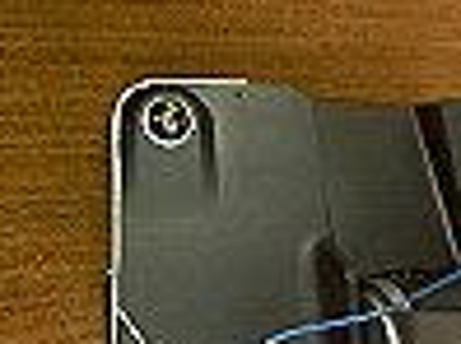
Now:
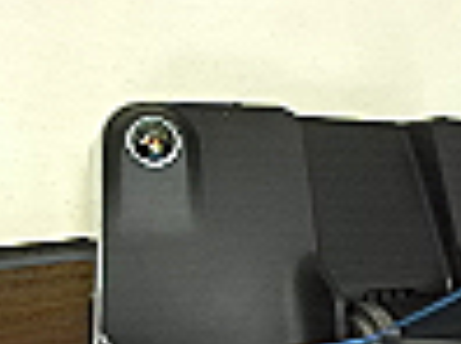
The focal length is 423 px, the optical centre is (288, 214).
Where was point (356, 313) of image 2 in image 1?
[368, 290]
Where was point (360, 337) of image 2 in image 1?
[374, 312]
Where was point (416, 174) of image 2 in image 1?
[425, 156]
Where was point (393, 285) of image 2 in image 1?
[403, 265]
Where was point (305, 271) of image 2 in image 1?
[317, 251]
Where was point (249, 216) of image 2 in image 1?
[262, 196]
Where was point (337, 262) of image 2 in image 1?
[348, 242]
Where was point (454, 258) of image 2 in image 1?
out of view
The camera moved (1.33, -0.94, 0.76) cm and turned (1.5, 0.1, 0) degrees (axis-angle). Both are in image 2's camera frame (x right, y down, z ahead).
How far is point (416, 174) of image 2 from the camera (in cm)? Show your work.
In image 1: (425, 156)
Lens distortion: small
Corrected for the turn = (425, 156) rotated by (-1.5, -0.1, 0) degrees = (424, 167)
Shift in x = 424 - 416 = 8 px, too small to triangulate
Estimated depth: about 58.5 cm
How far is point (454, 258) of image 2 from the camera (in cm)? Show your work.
In image 1: out of view, so can't triangulate
Estimated depth: about 53.3 cm
